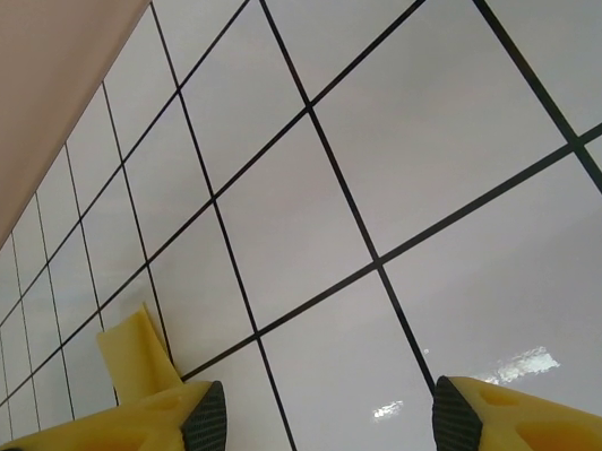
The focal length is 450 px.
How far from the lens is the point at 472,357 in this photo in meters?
0.19

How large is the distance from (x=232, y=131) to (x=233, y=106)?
1.7 centimetres

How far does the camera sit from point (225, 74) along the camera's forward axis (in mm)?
313

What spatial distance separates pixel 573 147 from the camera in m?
0.17

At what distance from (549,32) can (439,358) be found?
0.14 metres

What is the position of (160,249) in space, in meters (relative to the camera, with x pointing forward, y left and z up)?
(0.359, 0.112, -0.019)

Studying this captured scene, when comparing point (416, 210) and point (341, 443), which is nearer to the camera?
point (416, 210)

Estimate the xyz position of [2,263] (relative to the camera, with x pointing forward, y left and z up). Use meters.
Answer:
(0.638, 0.418, -0.054)

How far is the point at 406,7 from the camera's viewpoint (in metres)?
0.22

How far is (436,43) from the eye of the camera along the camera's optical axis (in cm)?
20.7

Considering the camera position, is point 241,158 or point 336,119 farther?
point 241,158

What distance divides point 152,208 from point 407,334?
0.803 feet

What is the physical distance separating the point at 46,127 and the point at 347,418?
1.534 ft

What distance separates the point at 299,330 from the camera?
0.835ft

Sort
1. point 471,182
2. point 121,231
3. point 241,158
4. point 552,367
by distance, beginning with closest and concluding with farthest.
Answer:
point 552,367 → point 471,182 → point 241,158 → point 121,231

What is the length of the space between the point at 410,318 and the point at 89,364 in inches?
14.00

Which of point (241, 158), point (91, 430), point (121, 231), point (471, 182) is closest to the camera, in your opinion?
point (91, 430)

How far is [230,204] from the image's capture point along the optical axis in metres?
0.30

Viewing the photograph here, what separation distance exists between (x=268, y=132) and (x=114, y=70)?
0.755 ft

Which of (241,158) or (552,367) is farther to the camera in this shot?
(241,158)

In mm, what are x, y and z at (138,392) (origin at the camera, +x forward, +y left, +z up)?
(361, 131, -135)

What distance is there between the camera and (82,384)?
17.57 inches

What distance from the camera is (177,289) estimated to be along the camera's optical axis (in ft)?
1.12
